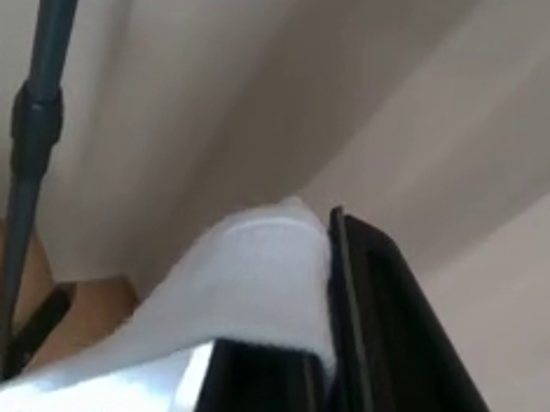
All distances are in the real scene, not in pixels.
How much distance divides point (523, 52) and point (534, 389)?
19.48 inches

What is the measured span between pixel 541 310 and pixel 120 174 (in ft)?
1.77

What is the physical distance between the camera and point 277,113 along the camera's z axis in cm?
83.3

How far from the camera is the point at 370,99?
2.340 ft

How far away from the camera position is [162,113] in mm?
880

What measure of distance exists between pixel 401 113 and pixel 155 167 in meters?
0.40

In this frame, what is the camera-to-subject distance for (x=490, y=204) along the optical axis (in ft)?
2.40

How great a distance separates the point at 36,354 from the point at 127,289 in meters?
0.20

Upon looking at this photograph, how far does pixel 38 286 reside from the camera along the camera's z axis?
4.244ft

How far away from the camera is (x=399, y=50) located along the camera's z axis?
664mm

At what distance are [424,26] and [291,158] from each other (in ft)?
0.83

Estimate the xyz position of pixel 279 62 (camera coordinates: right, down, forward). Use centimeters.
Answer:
(0.4, -14.7, 79.9)

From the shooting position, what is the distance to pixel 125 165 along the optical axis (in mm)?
972

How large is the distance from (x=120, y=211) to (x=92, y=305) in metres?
0.29

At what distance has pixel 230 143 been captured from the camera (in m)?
0.93

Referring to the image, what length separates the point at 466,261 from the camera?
2.640 feet

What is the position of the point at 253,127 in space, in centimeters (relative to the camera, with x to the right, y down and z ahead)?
(-2.5, -8.9, 88.2)

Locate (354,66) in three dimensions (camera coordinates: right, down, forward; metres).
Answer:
(0.072, -0.127, 0.713)
